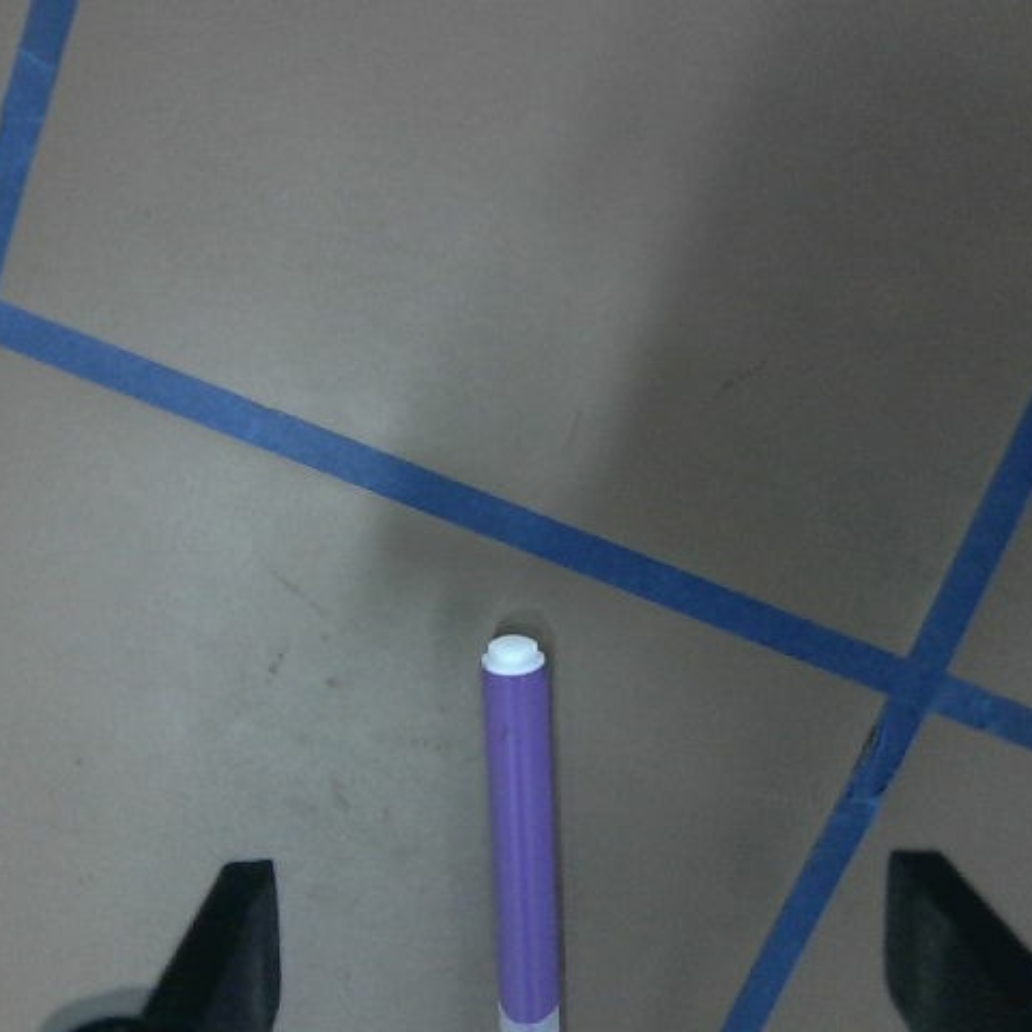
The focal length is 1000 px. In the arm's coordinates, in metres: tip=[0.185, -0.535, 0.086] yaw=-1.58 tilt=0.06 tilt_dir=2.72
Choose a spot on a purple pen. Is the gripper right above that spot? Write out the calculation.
Purple pen: pixel (514, 661)
Where the gripper would land: (559, 695)
Gap right in the picture ~ -0.011 m
Gap up in the picture ~ 0.012 m
Picture right, in the arm's axes = (cos(yaw), sin(yaw)) = (cos(-1.58), sin(-1.58)) = (-0.009, -1.000)
Picture up, in the arm's axes = (-sin(yaw), cos(yaw)) = (1.000, -0.009)
Move = gap right * picture right + gap up * picture up = -0.011 * (-0.009, -1.000) + 0.012 * (1.000, -0.009) = (0.012, 0.011) m
New position = tip + move = (0.185, -0.535) + (0.012, 0.011) = (0.197, -0.524) m
Length of the move = sqrt(0.012**2 + 0.011**2) = 0.016 m
Lined up (within 0.02 m)? 0.016 < 0.02, so yes
